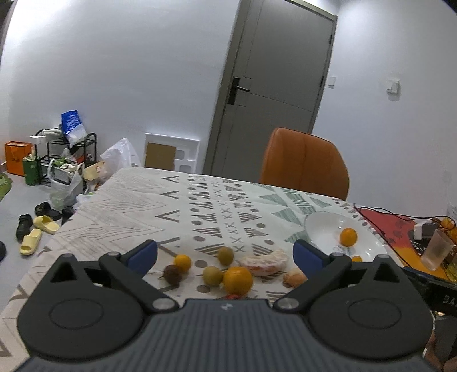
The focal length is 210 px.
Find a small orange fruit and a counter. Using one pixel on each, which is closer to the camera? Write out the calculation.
Small orange fruit: at (182, 262), depth ≈ 26.6 cm
Counter: at (183, 206), depth ≈ 41.7 cm
Depths: 26.6 < 41.7
Closer: small orange fruit
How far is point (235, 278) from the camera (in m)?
0.245
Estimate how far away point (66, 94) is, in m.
1.363
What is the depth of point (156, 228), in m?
0.334
